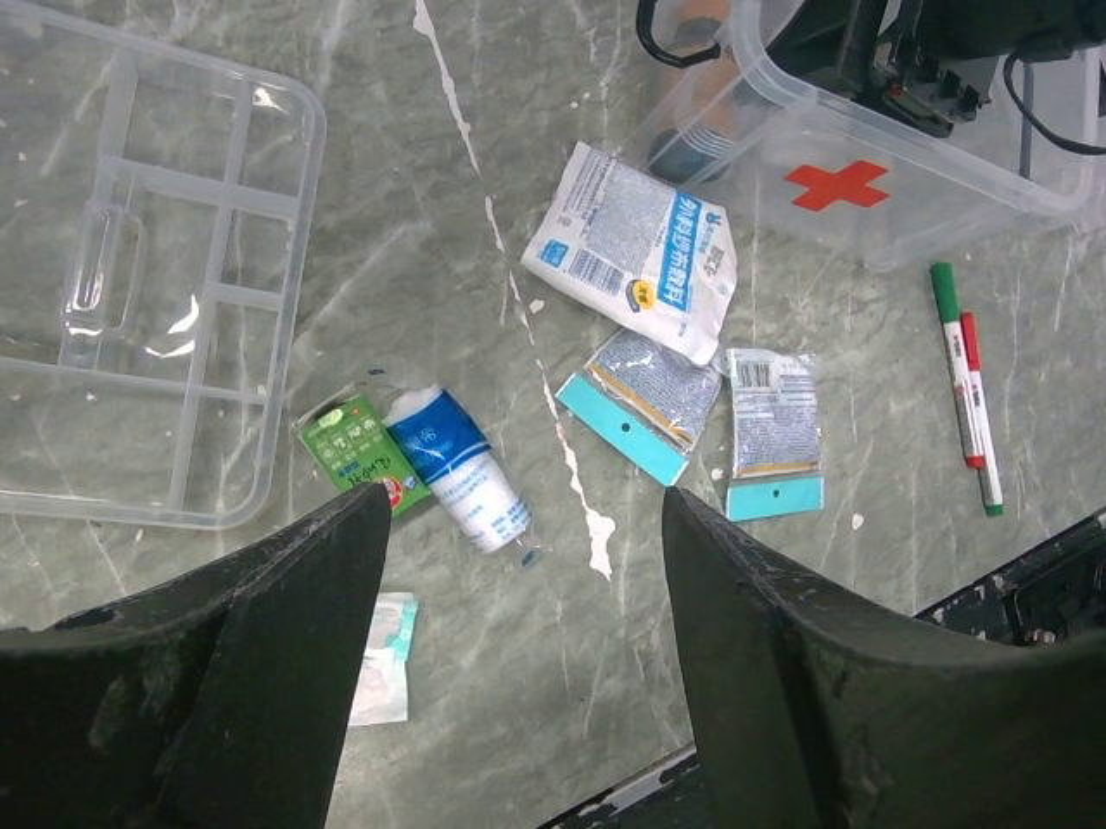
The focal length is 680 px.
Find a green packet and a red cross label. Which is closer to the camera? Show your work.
Green packet: pixel (343, 432), depth ≈ 30.3 cm
Red cross label: pixel (826, 189), depth ≈ 36.7 cm
Depths: 30.3 < 36.7
Closer to the camera: green packet
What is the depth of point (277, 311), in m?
0.319
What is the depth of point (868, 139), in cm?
30.6
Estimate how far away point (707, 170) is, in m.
0.373
